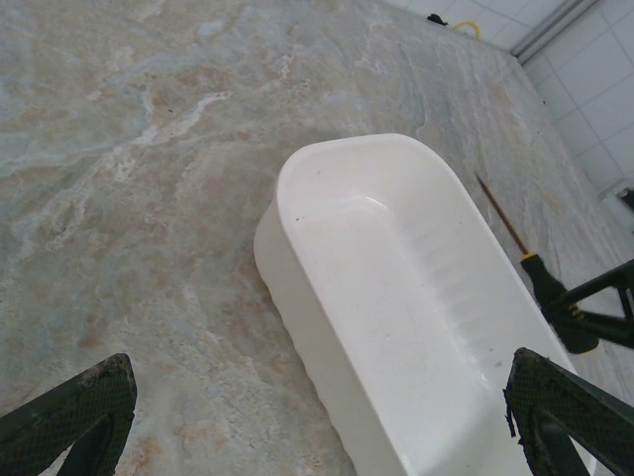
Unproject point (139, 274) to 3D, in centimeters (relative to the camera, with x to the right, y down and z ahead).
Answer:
(-9.6, 1.9, 21.0)

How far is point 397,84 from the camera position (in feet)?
1.439

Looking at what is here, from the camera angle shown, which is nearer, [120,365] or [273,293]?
[120,365]

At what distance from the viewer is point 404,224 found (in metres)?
0.321

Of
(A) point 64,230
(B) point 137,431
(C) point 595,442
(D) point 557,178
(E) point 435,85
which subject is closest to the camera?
(C) point 595,442

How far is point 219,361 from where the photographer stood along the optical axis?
0.695 ft

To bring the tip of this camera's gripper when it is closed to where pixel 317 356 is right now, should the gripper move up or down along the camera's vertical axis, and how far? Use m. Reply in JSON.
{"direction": "down", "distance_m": 0.029}

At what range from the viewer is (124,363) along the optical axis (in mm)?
91

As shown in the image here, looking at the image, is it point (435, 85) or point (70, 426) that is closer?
point (70, 426)

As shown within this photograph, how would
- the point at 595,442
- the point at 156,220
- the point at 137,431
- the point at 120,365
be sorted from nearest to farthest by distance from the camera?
the point at 595,442
the point at 120,365
the point at 137,431
the point at 156,220

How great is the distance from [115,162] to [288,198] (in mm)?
106

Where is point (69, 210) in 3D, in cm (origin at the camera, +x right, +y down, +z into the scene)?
(-13.2, -1.6, 20.6)

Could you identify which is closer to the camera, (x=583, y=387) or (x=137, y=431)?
(x=583, y=387)

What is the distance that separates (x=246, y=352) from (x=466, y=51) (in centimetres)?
58.0

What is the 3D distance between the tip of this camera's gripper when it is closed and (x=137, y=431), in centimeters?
13.2

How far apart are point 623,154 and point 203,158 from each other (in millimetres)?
721

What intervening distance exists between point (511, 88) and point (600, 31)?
21.9cm

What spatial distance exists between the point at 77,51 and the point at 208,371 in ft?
0.723

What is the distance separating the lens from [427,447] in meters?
0.251

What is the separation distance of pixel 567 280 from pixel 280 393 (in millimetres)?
386

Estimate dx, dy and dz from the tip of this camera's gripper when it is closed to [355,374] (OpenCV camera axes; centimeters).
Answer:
(1.7, 2.8, 8.1)

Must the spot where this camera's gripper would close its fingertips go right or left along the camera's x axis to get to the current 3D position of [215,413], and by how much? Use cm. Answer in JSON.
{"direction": "left", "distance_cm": 5.3}

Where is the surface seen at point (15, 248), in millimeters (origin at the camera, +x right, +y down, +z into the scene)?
(-146, 4, 186)

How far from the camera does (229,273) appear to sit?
0.778 ft

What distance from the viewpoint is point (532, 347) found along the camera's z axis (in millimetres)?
272

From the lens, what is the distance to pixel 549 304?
1.113 feet

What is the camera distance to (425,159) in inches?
11.27
